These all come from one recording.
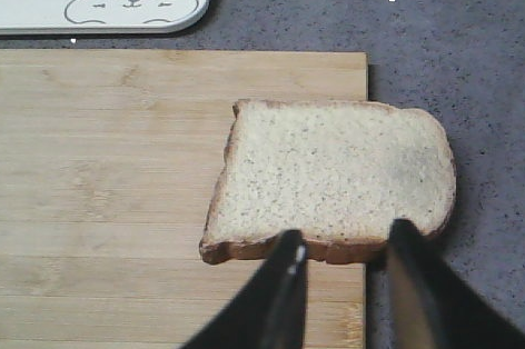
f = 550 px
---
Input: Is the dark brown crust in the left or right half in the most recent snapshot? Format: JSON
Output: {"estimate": "right"}
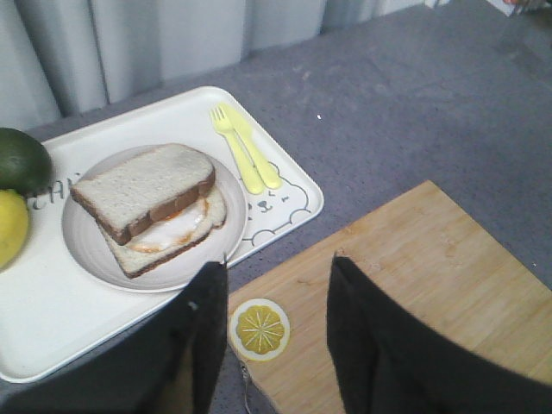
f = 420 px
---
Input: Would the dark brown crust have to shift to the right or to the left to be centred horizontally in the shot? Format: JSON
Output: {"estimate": "right"}
